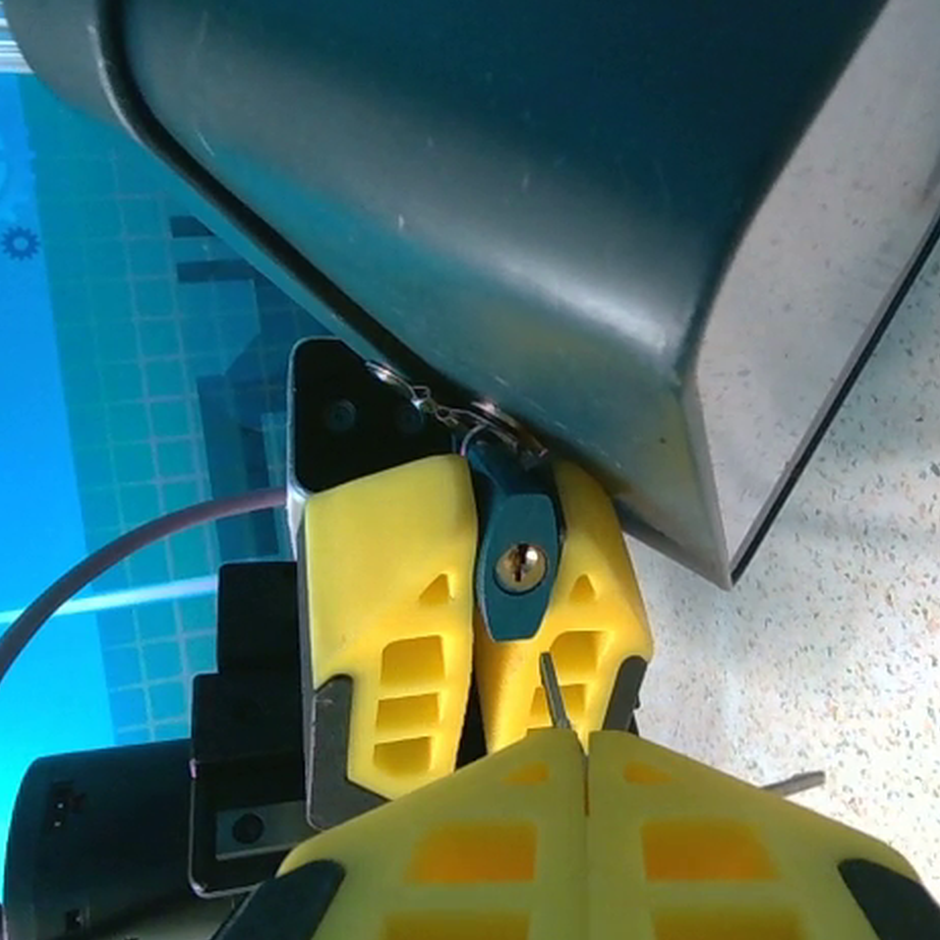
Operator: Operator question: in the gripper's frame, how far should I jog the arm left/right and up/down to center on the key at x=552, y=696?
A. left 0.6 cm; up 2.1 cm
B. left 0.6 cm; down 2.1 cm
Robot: B. left 0.6 cm; down 2.1 cm
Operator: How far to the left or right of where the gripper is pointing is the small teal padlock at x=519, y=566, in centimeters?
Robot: left 1.0 cm
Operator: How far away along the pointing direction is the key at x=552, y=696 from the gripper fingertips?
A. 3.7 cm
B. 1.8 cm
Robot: A. 3.7 cm
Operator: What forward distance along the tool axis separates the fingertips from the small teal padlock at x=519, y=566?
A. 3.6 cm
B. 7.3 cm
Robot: A. 3.6 cm
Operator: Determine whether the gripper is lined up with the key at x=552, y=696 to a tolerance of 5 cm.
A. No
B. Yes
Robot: B. Yes
